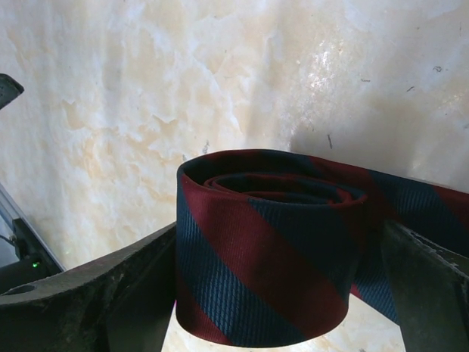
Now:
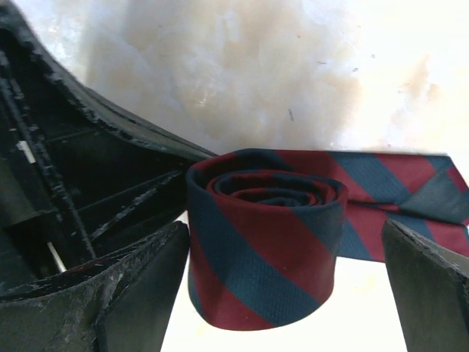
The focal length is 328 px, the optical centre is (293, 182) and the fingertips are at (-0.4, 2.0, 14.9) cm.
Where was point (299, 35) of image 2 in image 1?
[341, 47]
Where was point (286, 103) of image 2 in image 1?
[324, 126]
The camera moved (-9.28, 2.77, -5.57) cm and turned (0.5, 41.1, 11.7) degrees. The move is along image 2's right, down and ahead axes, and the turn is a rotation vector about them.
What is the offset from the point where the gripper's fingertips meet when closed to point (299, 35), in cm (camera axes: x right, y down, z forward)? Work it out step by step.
Match in image 1: (341, 47)
Lens distortion: small
Corrected for the turn = (341, 47) rotated by (-0.5, -41.1, -11.7) degrees = (46, 42)
Disparity in x = 46 - 299 = -253 px
Pixels from centre = 46 - 293 = -247 px
Depth = (focal length · move right - pixels from centre · move ahead) / disparity = (328 · (-9.28) - (-247) · (-5.57)) / (-253) = (-3043.84 - 1375.79) / (-253) = -4419.63 / (-253) = 17.5 cm
Right of the camera = (x - centre x) · depth / focal length = (299 - 293) · 17.5 / 328 = 0.3 cm
Down from the camera = (y - centre y) · depth / focal length = (35 - 182) · 17.5 / 328 = -7.8 cm
Offset = (right, down, depth) - fingertips = (0.3, -7.8, 17.5) - (-0.4, 2.0, 14.9) = (0.7, -9.8, 2.6) cm
Would the fingertips close on that exact spot? no
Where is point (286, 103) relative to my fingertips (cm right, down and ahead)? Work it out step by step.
Match in image 1: (324, 126)
Lens distortion: small
Corrected for the turn = (324, 126) rotated by (-0.5, -41.1, -11.7) degrees = (43, 139)
Disparity in x = 43 - 286 = -243 px
Pixels from centre = 43 - 293 = -250 px
Depth = (focal length · move right - pixels from centre · move ahead) / disparity = (328 · (-9.28) - (-250) · (-5.57)) / (-243) = (-3043.84 - 1392.5) / (-243) = -4436.34 / (-243) = 18.3 cm
Right of the camera = (x - centre x) · depth / focal length = (286 - 293) · 18.3 / 328 = -0.4 cm
Down from the camera = (y - centre y) · depth / focal length = (103 - 182) · 18.3 / 328 = -4.4 cm
Offset = (right, down, depth) - fingertips = (-0.4, -4.4, 18.3) - (-0.4, 2.0, 14.9) = (0.0, -6.4, 3.4) cm
Would the fingertips close on that exact spot? no
